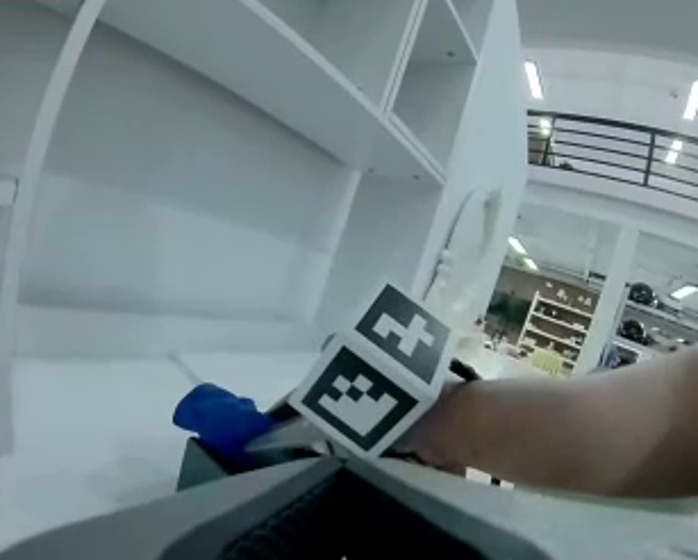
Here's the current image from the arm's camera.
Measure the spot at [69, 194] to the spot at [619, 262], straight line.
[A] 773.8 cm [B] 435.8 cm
[B] 435.8 cm
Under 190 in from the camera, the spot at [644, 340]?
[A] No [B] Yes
[B] Yes
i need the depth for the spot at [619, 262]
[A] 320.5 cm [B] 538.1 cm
[A] 320.5 cm
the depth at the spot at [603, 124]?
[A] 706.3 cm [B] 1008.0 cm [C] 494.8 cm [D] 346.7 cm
[D] 346.7 cm
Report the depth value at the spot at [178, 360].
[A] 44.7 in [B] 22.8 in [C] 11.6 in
[B] 22.8 in
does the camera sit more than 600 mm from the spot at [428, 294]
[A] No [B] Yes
[B] Yes
